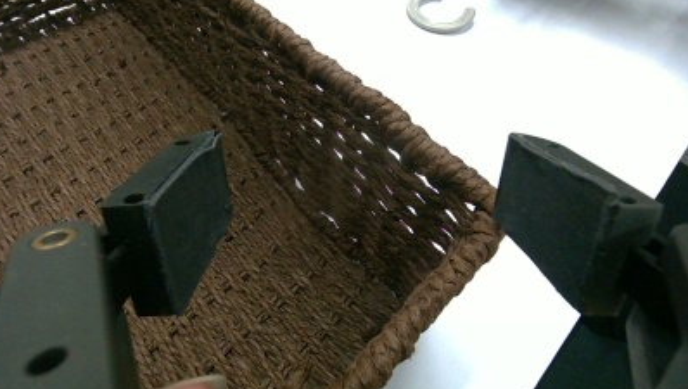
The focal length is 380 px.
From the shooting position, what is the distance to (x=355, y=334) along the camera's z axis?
20.0 centimetres

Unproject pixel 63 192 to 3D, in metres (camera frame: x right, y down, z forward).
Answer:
(-0.177, -0.001, 0.233)

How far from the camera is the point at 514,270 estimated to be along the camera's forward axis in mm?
228

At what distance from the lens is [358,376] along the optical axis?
83 mm

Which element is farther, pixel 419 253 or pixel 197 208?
pixel 419 253

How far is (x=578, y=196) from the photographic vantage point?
76mm

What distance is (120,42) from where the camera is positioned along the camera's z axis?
30.7cm

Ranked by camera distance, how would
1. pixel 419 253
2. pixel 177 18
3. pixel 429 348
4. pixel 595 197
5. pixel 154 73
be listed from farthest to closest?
pixel 154 73, pixel 177 18, pixel 429 348, pixel 419 253, pixel 595 197

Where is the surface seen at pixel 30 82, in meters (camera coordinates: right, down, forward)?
(-0.237, -0.085, 0.279)

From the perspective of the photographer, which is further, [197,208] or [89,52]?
[89,52]

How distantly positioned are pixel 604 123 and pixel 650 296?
0.291 metres

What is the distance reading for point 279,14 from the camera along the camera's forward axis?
35.0 centimetres

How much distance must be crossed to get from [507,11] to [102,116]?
15.00 inches

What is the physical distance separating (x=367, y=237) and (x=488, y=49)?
0.803 feet

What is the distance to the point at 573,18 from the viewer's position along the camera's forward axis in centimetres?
37.9

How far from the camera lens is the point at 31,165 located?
0.794 ft

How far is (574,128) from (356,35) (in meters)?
0.200

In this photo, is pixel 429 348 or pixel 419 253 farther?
pixel 429 348

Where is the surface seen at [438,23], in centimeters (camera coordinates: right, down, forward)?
(9.0, -16.3, 35.5)

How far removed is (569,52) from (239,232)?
0.338 meters

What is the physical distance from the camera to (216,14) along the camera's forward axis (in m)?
0.180

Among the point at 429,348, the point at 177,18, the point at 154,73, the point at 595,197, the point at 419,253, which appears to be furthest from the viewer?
the point at 154,73

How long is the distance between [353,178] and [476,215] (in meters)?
0.072
